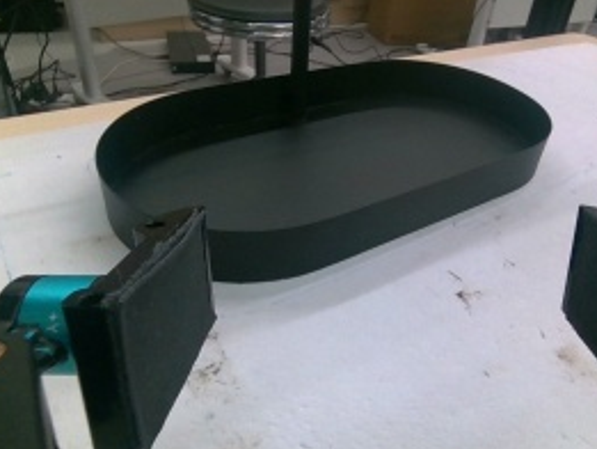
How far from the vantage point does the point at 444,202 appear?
0.264 meters

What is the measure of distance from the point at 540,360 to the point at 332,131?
0.697 ft

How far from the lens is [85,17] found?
155.9cm

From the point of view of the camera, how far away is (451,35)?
271.7 cm

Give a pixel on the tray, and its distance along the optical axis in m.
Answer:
[319, 172], 0.307 m

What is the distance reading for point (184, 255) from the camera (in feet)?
0.301

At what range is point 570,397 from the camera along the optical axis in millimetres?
182

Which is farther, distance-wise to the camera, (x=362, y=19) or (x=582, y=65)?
(x=362, y=19)

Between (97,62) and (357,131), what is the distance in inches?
79.02

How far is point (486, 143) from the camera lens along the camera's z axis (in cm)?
35.1

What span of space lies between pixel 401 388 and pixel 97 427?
13.5cm

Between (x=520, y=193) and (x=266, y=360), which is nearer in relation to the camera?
(x=266, y=360)

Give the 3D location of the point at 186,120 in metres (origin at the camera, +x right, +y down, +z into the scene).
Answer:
(-0.070, -0.066, 0.322)

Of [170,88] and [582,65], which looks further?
[170,88]

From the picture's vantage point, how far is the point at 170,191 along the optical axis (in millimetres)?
283

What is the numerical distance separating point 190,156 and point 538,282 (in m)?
0.212

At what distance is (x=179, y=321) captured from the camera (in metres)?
0.090

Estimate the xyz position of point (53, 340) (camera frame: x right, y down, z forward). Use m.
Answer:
(-0.037, 0.018, 0.078)
